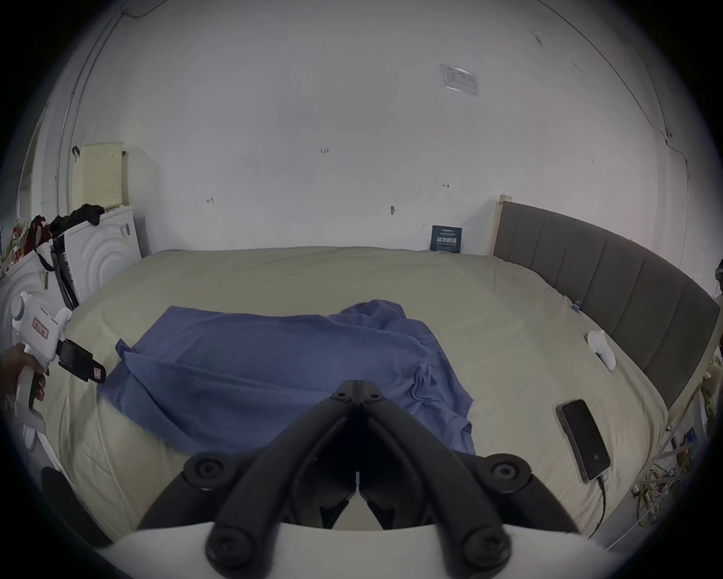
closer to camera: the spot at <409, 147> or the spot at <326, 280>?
the spot at <326, 280>

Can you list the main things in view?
There is a bed with a grey headboard, a blue cloth, a phone with a cable, a small white object, a dark box or book, white machines that look like washers, and two grippers.

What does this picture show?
A wide-angle view past a black gripper shows a bed against a white wall, with a rumpled piece of cloth spread on it and another hand-held gripper at the left.

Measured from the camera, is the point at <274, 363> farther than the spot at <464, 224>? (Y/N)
N

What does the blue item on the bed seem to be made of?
It seems to be made of soft fabric.

